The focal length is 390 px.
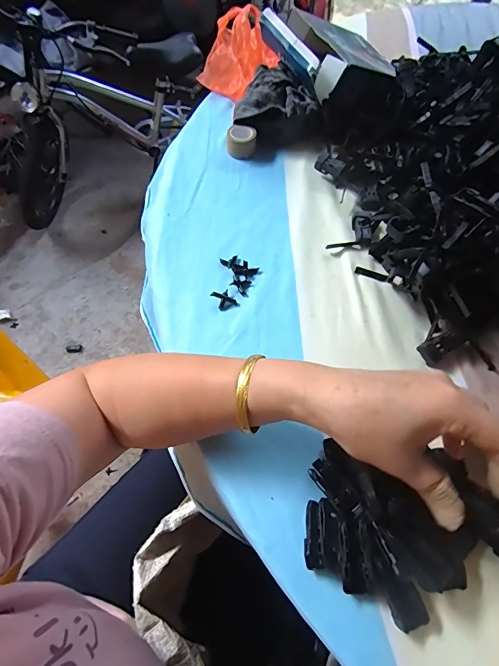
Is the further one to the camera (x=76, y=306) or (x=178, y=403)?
(x=76, y=306)

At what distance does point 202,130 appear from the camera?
53.7cm

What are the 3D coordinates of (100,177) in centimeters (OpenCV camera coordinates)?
(-66.3, -69.5, 175.5)

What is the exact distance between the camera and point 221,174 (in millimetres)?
499

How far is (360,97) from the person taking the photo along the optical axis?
470 mm

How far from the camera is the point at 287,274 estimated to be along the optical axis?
41.5cm

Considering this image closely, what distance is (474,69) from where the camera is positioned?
0.477m

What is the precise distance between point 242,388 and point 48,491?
0.136 metres

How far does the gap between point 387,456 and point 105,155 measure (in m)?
1.950

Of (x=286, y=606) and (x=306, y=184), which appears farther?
(x=286, y=606)

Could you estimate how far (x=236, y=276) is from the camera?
0.411 meters

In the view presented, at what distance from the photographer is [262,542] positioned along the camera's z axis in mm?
292

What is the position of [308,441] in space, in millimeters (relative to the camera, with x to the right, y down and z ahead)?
(49, 89, 324)

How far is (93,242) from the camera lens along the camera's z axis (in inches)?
62.59

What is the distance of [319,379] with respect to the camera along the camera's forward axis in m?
0.246

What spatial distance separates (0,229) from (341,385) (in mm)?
1840

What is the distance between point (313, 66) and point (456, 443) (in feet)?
1.416

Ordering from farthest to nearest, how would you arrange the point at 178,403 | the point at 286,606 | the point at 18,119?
the point at 18,119, the point at 286,606, the point at 178,403

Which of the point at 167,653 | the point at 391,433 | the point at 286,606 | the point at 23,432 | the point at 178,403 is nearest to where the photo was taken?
the point at 391,433

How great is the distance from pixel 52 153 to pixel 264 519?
1569 mm

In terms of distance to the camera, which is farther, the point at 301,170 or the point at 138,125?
the point at 138,125

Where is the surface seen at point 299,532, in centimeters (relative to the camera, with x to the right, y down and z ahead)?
(3.7, 14.8, 29.2)

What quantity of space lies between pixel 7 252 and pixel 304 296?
1.550 meters
